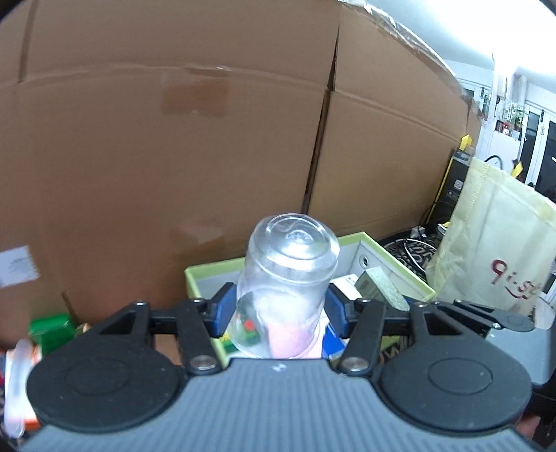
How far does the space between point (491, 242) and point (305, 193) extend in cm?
32.5

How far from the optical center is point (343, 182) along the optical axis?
40.0 cm

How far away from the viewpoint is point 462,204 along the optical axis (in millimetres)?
414

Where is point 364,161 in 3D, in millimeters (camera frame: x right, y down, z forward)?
(141, -108, 406)

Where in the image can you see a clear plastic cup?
[285, 278]

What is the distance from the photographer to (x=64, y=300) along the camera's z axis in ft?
0.683

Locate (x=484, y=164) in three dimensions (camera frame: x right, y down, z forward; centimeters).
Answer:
(37.1, -11.2, 34.9)

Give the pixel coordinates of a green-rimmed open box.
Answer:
[400,264]

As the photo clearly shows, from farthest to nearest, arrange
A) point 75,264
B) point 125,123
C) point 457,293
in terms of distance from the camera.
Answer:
point 457,293 > point 75,264 > point 125,123

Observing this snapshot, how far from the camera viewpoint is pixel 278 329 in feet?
0.383

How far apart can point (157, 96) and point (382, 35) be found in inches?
13.63

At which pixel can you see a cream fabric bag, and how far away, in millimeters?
(493, 243), 316 millimeters

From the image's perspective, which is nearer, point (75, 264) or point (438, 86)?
point (75, 264)

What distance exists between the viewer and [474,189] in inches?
14.78

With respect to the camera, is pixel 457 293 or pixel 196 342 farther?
pixel 457 293

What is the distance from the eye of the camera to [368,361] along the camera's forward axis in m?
0.060

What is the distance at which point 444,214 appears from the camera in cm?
65.3

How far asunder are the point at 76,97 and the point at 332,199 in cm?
36.6

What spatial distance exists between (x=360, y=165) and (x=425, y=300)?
23.4cm

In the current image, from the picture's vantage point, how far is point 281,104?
0.900ft
